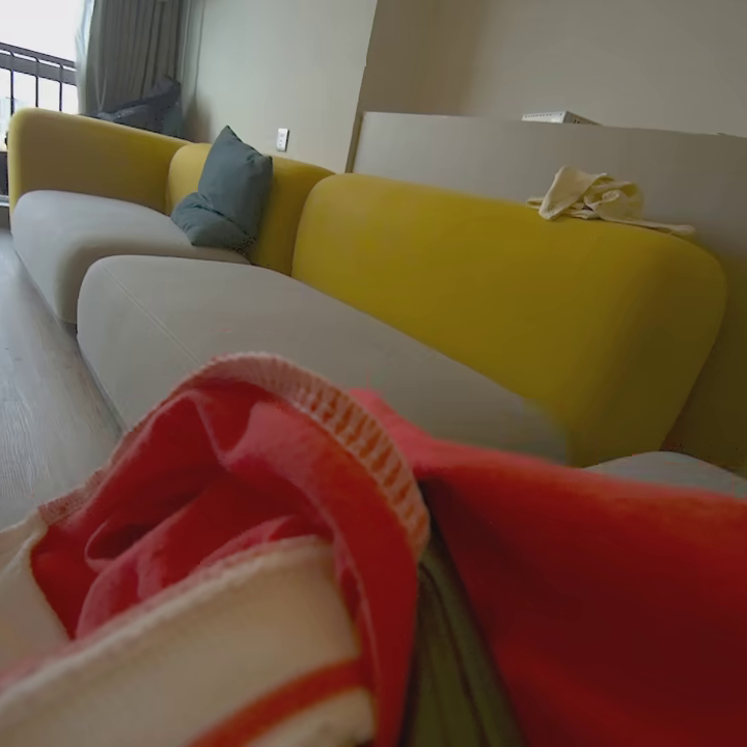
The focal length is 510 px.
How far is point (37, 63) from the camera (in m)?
2.63
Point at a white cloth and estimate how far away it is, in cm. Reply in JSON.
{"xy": [585, 195], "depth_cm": 95.1}
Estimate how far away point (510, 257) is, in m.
0.93
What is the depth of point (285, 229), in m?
1.53
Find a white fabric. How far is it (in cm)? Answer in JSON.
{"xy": [73, 229], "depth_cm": 141.6}
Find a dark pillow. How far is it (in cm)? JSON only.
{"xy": [221, 211], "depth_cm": 155.9}
